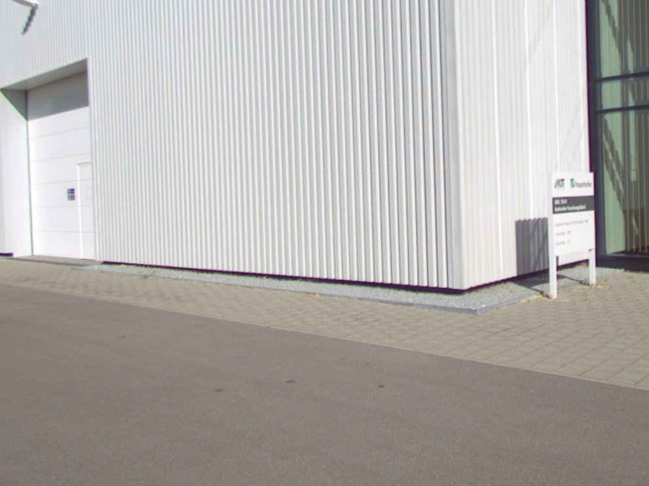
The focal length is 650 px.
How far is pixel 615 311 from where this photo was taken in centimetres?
678

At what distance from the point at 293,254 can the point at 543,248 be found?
3.63 m

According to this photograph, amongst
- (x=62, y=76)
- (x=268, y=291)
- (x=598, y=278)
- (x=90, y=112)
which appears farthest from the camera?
(x=62, y=76)

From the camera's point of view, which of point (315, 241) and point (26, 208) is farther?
point (26, 208)

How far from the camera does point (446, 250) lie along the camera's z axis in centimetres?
786

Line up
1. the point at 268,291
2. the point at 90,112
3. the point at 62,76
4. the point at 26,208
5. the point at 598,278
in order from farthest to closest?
the point at 26,208 > the point at 62,76 > the point at 90,112 > the point at 268,291 > the point at 598,278

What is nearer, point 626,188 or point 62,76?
point 626,188

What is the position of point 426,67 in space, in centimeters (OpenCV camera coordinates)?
(126, -210, 786)

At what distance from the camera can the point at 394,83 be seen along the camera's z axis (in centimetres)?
823

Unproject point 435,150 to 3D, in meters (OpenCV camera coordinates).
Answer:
(1.37, -1.10, 7.88)

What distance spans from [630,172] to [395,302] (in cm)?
474

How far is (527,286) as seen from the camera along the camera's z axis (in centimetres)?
858

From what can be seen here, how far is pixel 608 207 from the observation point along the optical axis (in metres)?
10.2

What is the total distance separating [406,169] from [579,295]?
8.66ft

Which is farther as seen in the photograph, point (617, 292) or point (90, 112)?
point (90, 112)

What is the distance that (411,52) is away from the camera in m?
8.02

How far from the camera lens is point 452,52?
7.57 m

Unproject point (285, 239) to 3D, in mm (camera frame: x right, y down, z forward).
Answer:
(-564, -67, 9955)

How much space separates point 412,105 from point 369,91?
77 cm

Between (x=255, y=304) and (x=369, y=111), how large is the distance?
286cm

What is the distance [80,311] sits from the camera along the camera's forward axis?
8.89 metres

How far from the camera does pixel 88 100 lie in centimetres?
1556

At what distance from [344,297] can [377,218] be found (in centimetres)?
111
